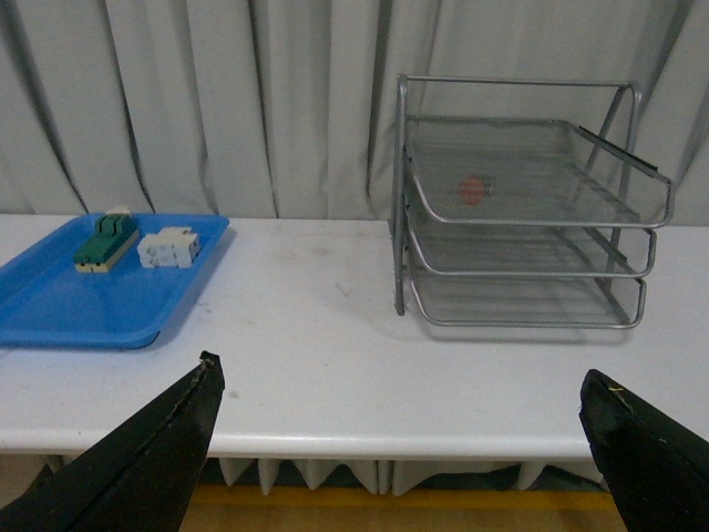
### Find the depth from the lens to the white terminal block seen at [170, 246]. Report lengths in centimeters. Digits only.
61.8

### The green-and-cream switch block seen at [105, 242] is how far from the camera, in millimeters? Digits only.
637

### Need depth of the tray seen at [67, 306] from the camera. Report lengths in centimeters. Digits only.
55.8

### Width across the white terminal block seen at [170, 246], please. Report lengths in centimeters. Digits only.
8.4

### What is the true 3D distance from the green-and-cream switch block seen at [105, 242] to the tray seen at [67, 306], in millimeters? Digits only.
117

